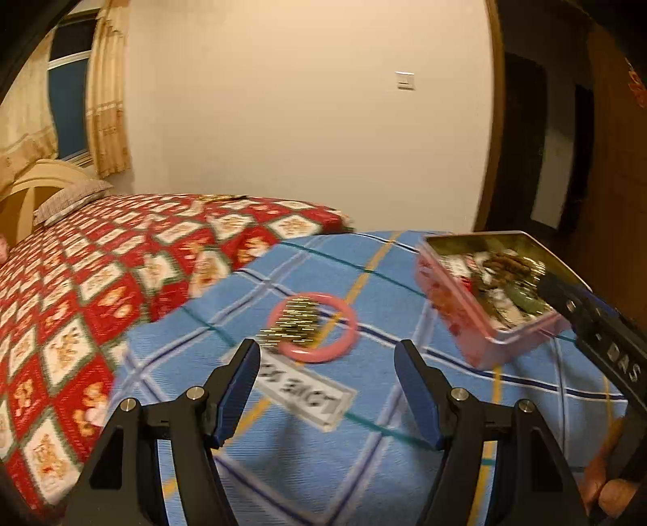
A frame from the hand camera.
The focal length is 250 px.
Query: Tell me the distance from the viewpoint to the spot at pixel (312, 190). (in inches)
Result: About 55.8 inches.
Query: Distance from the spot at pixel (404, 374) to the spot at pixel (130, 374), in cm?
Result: Roughly 18.9 centimeters.
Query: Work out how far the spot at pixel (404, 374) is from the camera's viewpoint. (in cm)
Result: 10.1 centimeters or so.
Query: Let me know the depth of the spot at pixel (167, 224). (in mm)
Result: The spot at pixel (167, 224) sits about 431 millimeters away.
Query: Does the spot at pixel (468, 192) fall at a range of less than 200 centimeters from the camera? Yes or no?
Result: yes
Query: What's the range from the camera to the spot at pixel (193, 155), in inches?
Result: Estimated at 62.1 inches.
